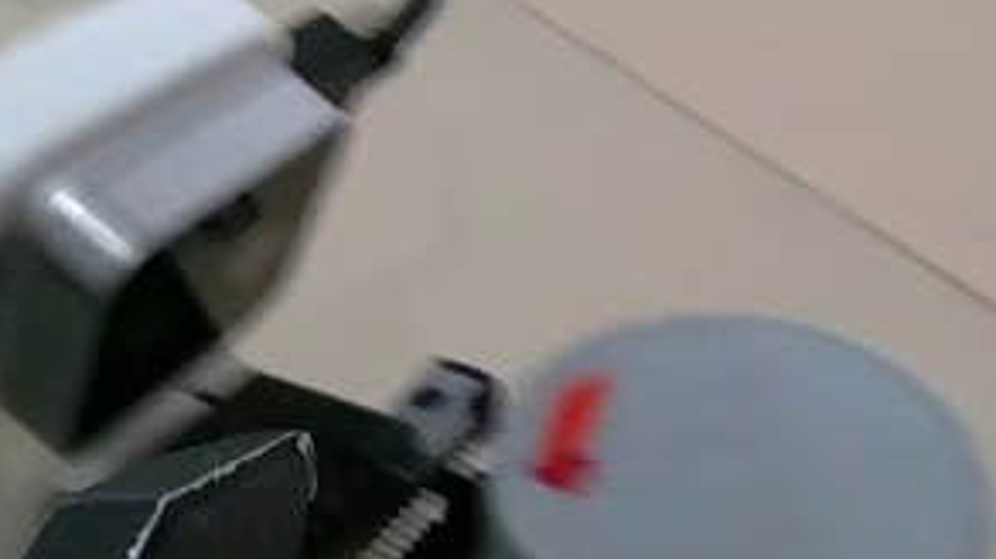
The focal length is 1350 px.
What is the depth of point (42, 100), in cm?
14.5
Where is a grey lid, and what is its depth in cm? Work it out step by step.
Location: (769, 536)
Edge pixels: (492, 497), (989, 519)
Apparent size = √((989 - 492)² + (519 - 497)²) = 497 px
Actual size ≈ 5.4 cm
Depth = focal length · actual size / apparent size = 1350 · 5.4 / 497 = 14.7 cm
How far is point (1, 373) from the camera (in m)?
0.156
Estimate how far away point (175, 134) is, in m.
0.154
